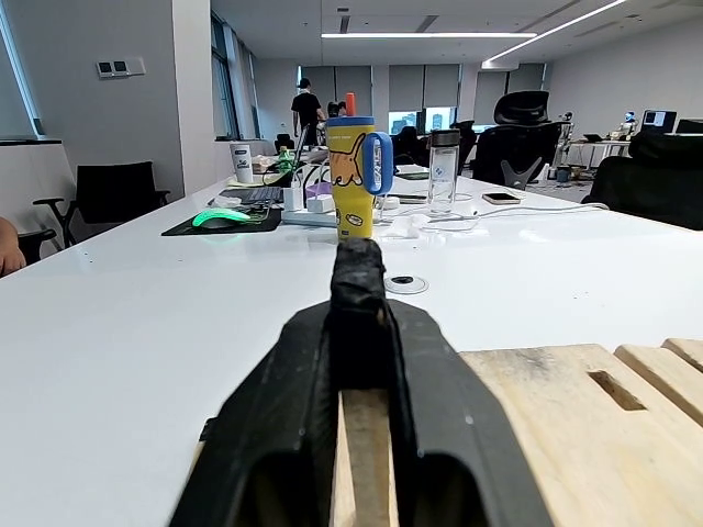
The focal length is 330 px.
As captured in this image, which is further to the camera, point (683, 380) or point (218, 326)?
point (218, 326)

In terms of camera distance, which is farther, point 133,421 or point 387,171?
point 387,171

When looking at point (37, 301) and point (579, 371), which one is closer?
point (579, 371)

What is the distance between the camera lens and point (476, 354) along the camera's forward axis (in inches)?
8.13

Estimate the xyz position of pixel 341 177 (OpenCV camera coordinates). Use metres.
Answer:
(-0.026, -0.166, 0.501)

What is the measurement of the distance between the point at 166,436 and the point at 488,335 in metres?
0.24

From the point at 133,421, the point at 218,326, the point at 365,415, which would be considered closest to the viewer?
the point at 365,415

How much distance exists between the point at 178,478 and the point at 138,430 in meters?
0.05

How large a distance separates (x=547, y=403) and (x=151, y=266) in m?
0.47

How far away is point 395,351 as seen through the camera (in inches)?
2.73

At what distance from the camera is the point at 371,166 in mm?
481

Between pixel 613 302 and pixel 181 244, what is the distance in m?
0.57

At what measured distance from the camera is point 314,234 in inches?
21.74

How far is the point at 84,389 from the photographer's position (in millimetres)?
230

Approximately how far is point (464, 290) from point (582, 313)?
0.341ft

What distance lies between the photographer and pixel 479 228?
544 millimetres

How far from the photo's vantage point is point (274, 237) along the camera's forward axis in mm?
547

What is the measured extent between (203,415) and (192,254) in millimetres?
336

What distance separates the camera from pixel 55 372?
248mm

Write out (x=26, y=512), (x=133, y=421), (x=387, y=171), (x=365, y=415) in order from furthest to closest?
(x=387, y=171), (x=133, y=421), (x=26, y=512), (x=365, y=415)

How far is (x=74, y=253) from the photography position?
0.50m

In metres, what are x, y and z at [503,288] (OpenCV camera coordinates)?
(0.152, 0.001, 0.348)

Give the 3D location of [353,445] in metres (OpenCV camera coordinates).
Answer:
(-0.001, 0.042, 0.088)
